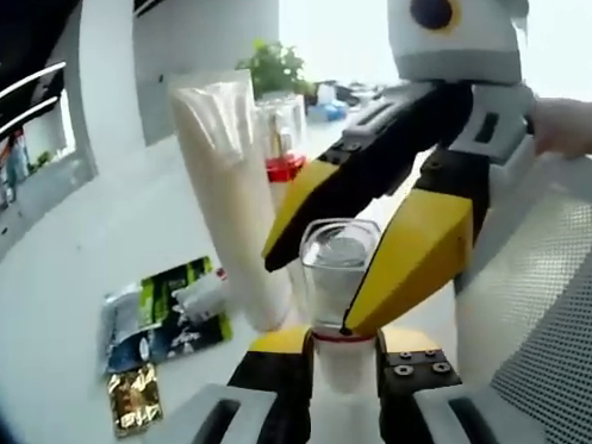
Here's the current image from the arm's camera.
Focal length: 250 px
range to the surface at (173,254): 30.2 cm
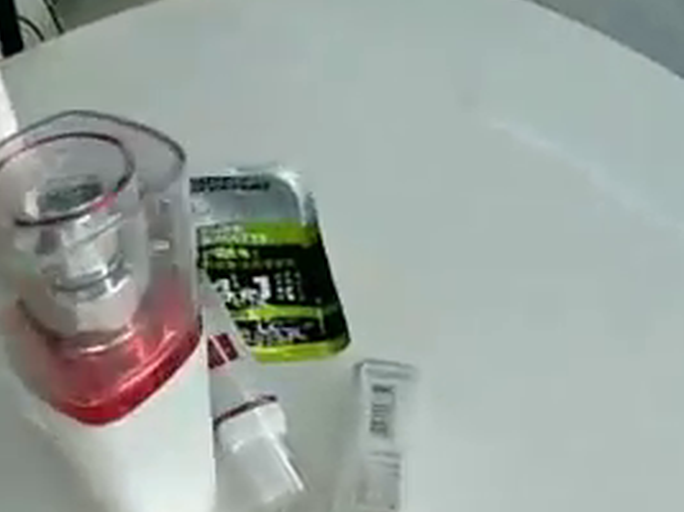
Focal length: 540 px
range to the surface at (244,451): 19.1 cm
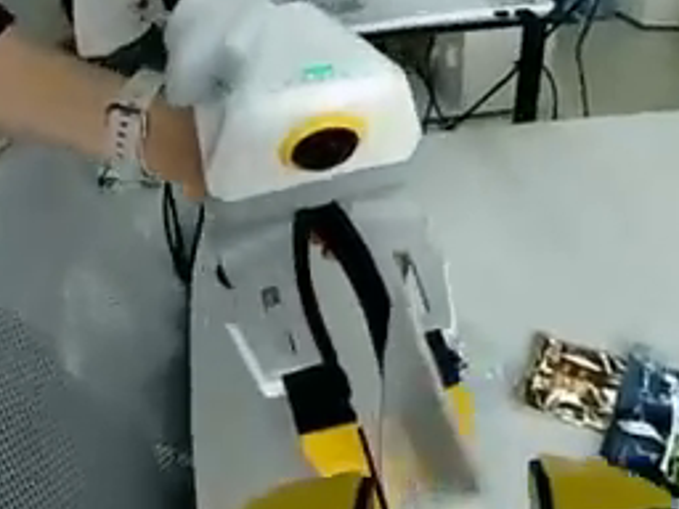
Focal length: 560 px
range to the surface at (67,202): 33.3 cm
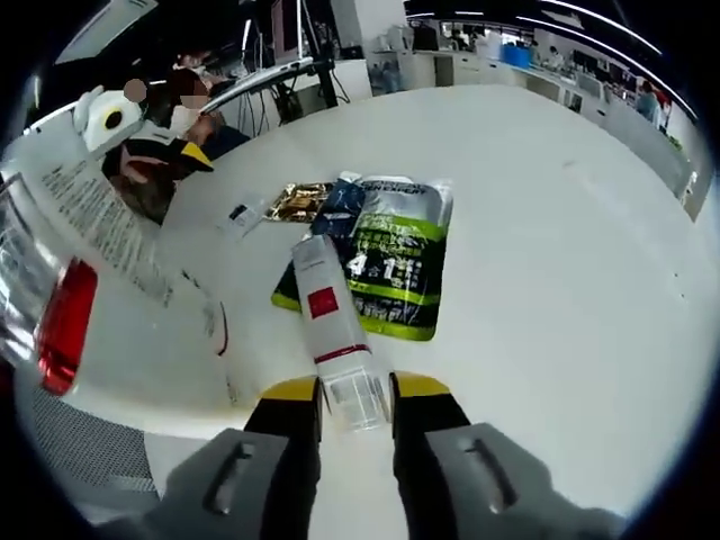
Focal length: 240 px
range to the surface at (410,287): 15.0 cm
